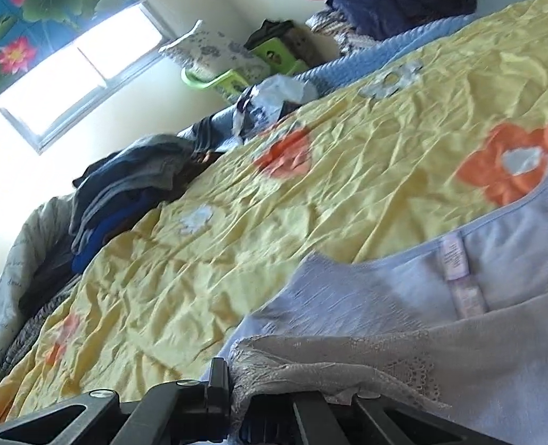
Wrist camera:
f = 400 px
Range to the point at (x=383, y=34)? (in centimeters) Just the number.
124
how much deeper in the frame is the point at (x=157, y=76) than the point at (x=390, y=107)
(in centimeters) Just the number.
177
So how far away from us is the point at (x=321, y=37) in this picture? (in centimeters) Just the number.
230
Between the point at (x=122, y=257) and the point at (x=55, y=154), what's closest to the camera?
point at (x=122, y=257)
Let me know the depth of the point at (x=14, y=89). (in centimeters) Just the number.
172
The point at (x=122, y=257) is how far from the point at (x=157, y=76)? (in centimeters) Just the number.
196
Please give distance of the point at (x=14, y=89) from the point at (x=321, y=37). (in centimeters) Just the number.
182
